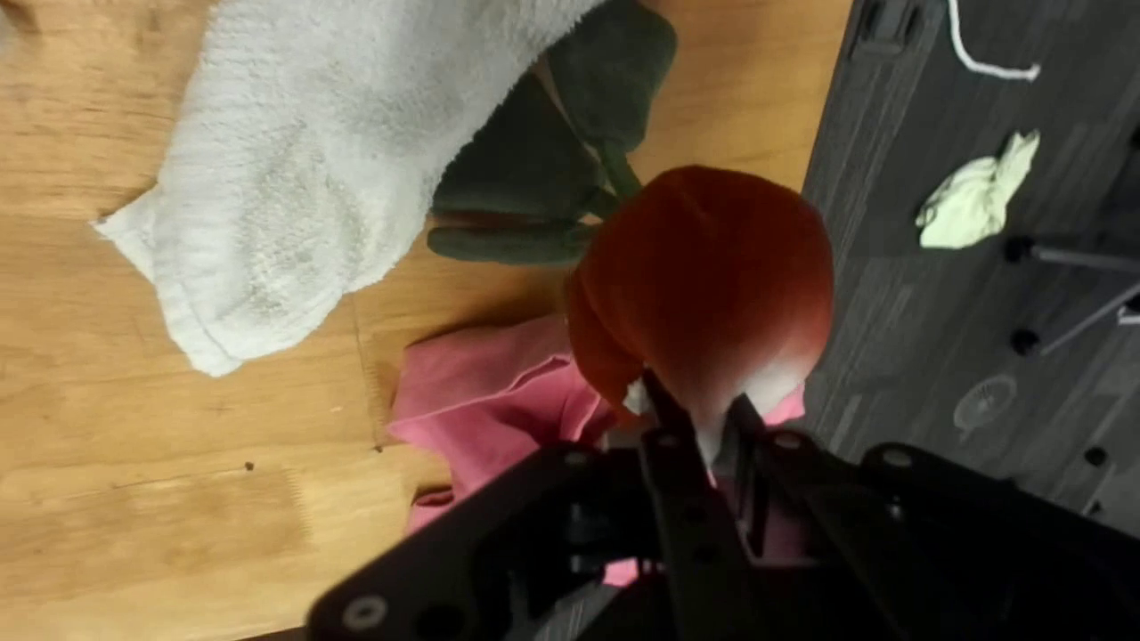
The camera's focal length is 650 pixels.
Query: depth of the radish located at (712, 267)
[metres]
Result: about 0.153 m
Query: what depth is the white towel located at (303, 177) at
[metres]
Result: about 0.247 m
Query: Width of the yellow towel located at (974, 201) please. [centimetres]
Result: about 26.4 cm
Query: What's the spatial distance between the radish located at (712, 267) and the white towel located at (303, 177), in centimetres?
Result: about 17.0 cm
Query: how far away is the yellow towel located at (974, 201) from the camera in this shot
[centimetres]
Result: about 134.3 cm
